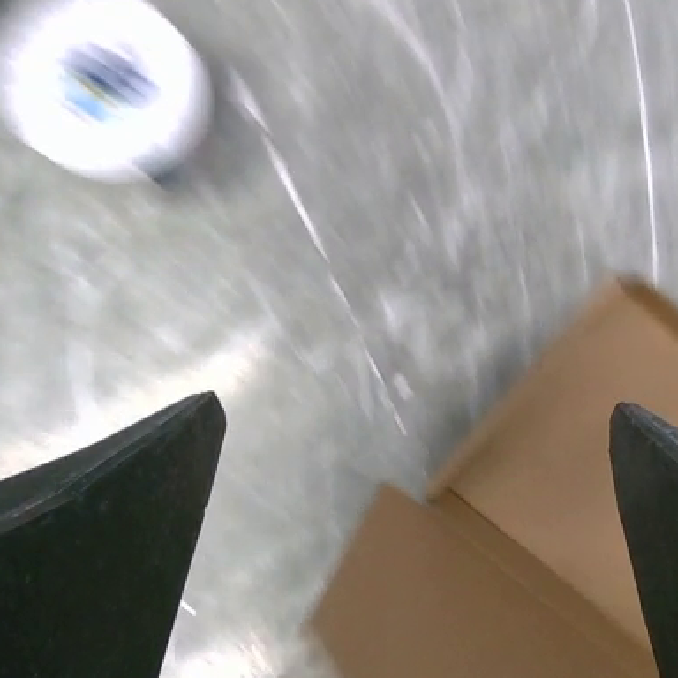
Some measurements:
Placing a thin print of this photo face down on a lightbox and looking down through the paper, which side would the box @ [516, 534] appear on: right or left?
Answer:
Left
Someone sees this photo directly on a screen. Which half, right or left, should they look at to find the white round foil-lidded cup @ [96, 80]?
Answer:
Left
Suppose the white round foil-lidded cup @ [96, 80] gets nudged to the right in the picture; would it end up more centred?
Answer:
Yes
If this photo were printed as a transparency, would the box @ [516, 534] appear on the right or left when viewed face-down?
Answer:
Left
